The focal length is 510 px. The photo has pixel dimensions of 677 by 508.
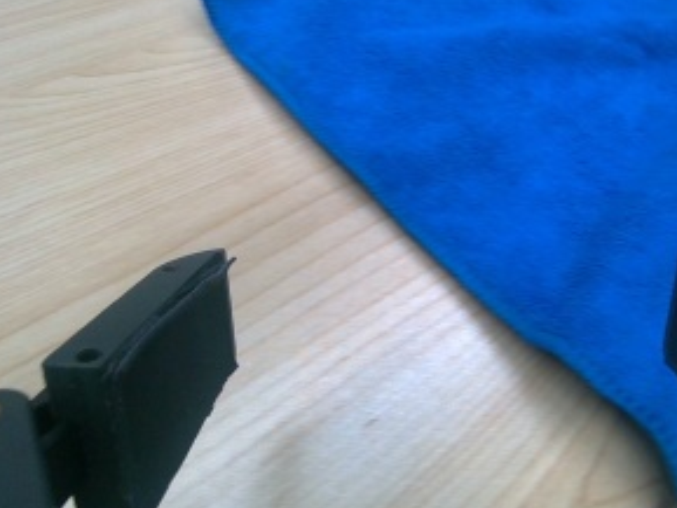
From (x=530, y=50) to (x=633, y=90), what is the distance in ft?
0.156

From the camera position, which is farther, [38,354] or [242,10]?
[242,10]

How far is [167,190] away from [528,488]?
148mm

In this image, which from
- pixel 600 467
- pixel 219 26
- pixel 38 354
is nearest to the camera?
pixel 600 467

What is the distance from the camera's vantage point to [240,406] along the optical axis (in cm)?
14.4

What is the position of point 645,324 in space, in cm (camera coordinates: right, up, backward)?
(9.4, -2.2, -14.7)

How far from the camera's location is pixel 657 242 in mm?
161

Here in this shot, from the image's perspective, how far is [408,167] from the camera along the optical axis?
184 millimetres

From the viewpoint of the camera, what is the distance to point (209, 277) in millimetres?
90

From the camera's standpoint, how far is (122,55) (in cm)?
22.7

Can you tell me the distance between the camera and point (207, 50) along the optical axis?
0.749 feet

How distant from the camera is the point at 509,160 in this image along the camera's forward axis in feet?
0.607

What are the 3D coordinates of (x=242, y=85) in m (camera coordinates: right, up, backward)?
(-0.039, 0.070, -0.215)

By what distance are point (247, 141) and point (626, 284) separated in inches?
5.66

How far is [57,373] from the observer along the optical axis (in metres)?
0.065

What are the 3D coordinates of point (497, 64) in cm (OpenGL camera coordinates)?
(6.9, 8.2, -21.2)

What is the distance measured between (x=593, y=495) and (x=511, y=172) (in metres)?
0.109

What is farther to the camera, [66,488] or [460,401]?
[460,401]

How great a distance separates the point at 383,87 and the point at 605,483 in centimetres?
16.1

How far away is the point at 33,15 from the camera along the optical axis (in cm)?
24.4

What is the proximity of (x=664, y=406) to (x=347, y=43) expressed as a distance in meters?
0.185

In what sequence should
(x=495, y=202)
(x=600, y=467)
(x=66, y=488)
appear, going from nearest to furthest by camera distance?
(x=66, y=488), (x=600, y=467), (x=495, y=202)
